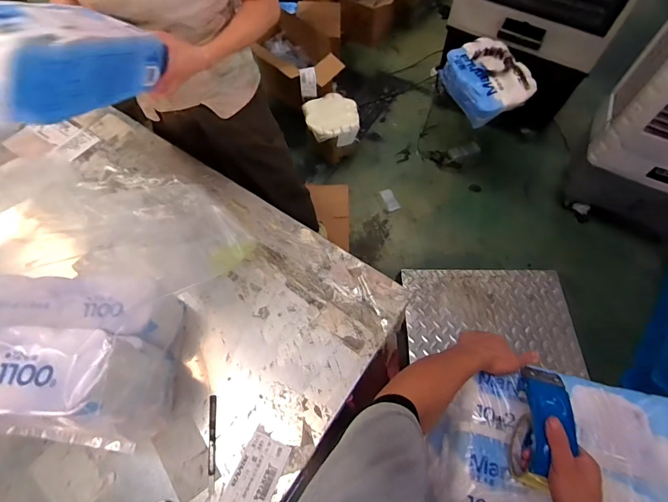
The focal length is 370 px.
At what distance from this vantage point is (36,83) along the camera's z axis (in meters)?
0.468

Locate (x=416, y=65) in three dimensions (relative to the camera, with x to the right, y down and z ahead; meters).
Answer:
(0.522, -1.173, 2.324)

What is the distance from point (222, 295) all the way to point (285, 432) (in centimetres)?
30.9

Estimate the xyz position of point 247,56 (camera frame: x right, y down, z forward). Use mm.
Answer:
(-223, -504, 958)

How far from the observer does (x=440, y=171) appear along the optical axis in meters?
2.031

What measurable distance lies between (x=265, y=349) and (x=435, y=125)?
1.883 meters

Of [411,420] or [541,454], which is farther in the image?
[541,454]

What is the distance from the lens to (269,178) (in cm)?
112.4

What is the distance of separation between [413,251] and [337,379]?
46.04 inches

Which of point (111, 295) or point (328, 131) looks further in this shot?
point (328, 131)

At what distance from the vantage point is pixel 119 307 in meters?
0.659

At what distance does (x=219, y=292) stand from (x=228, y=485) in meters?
0.361

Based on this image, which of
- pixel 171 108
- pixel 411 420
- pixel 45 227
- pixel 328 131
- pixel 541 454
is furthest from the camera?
pixel 328 131

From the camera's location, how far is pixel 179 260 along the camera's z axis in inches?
32.75

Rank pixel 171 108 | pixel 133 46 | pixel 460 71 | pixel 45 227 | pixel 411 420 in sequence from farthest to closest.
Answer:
pixel 460 71 → pixel 171 108 → pixel 45 227 → pixel 133 46 → pixel 411 420

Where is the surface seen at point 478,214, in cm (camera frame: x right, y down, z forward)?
(78.6, -19.6, 198.6)

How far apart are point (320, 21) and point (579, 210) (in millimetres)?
1930

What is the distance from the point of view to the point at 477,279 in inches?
47.14

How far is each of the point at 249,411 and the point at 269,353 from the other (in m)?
0.112

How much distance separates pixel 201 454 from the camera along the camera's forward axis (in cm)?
66.6

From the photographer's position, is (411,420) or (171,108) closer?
(411,420)

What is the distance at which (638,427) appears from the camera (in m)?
0.595

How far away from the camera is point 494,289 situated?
118.7 centimetres
